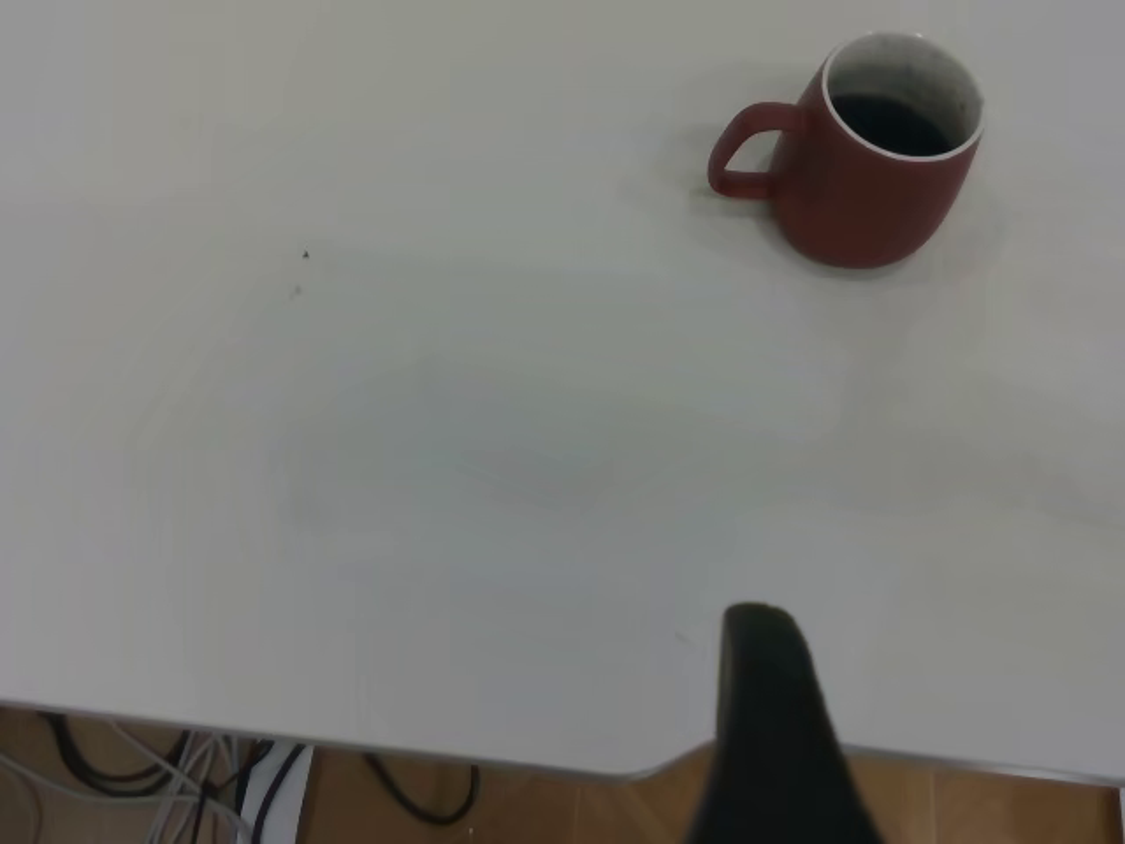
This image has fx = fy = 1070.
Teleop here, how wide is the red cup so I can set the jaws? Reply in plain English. 8.8 cm
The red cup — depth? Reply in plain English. Roughly 51.8 cm.
